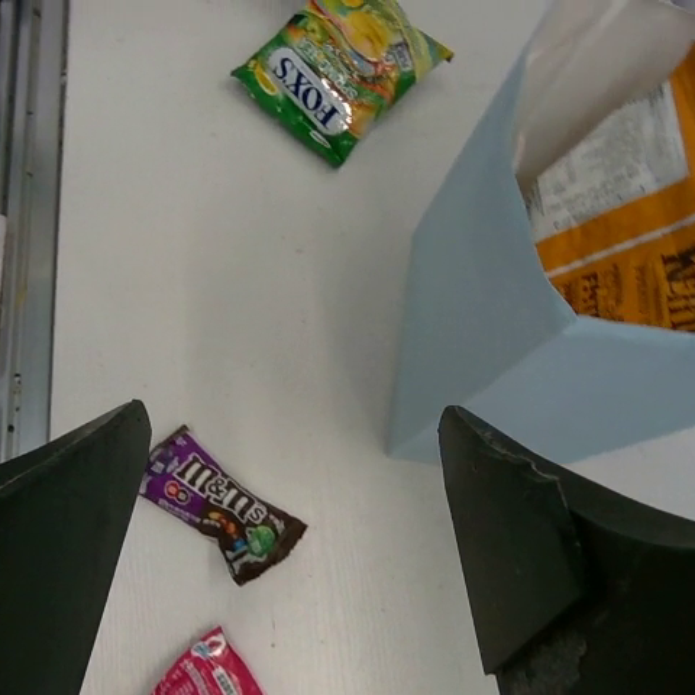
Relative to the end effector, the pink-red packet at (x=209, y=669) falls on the left.
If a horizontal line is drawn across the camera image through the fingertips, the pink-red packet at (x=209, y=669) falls below it.
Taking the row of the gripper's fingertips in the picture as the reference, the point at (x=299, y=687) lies below it.
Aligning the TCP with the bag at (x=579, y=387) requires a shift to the right.
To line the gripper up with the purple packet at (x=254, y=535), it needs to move 4 centimetres to the left.
